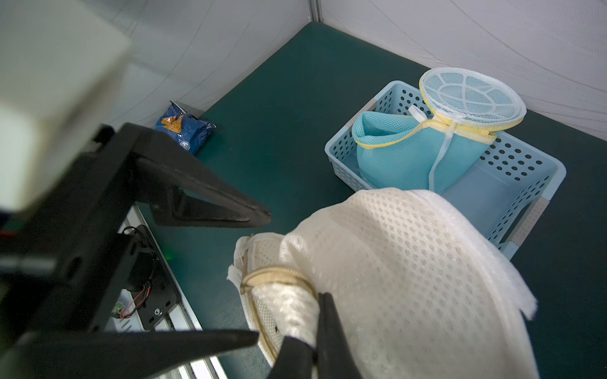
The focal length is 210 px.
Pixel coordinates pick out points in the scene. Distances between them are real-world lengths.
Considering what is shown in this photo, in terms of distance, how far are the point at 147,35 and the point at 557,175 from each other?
0.80 m

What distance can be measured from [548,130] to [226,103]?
2.502 feet

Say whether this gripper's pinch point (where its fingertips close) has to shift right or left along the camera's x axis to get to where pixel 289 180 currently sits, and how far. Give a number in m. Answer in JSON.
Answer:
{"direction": "left", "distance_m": 0.048}

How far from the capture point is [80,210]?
7.9cm

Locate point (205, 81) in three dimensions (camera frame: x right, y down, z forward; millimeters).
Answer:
(-302, -272, 605)

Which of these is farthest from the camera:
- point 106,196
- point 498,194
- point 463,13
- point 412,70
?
point 412,70

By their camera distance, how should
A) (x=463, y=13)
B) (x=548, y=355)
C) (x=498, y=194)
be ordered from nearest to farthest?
(x=548, y=355), (x=498, y=194), (x=463, y=13)

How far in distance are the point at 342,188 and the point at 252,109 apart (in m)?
0.34

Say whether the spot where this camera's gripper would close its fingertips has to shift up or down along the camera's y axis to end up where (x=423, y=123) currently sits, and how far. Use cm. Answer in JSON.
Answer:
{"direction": "up", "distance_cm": 13.9}

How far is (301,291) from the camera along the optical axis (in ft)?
0.30

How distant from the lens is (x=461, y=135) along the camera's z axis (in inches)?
13.04

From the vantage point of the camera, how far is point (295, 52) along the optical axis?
67.4cm

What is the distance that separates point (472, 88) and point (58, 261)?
0.46 m

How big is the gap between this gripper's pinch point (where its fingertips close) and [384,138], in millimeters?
313

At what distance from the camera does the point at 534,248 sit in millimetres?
340

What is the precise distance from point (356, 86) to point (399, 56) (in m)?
0.16

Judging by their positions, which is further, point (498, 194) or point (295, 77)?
point (295, 77)

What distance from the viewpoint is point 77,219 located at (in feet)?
0.25

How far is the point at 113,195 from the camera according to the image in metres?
0.09

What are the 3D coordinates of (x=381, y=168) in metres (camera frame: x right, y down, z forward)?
(0.123, -0.025, 0.376)

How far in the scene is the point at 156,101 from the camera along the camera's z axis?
55.3cm

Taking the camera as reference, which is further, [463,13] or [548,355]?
[463,13]

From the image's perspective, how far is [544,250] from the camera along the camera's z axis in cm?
33.7

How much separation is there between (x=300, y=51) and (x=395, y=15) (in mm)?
280

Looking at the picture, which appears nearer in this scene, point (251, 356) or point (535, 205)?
point (535, 205)

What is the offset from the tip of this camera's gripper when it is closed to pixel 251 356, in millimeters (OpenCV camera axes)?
(-97, 209, 248)

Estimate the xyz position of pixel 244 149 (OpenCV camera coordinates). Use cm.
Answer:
(-16.8, -8.1, 53.3)
